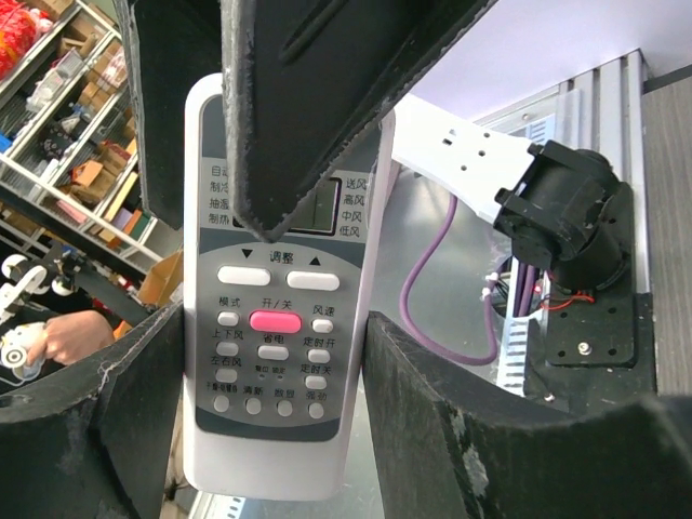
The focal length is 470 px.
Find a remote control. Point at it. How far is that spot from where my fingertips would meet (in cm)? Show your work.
Where the fingertips would meet: pixel (274, 314), depth ≈ 14.9 cm
Remote control: pixel (276, 296), depth ≈ 13.0 cm
Forward = object depth - fingertip depth = 13.0 - 14.9 = -1.9 cm
Right of the fingertips ≈ 0.1 cm
Down from the fingertips ≈ -0.7 cm
Distance = √(forward² + right² + down²) = √((-1.9)² + 0.1² + (-0.7)²) = 2.0 cm
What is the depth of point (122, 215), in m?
3.550
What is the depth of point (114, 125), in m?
3.660
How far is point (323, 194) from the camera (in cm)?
12.0
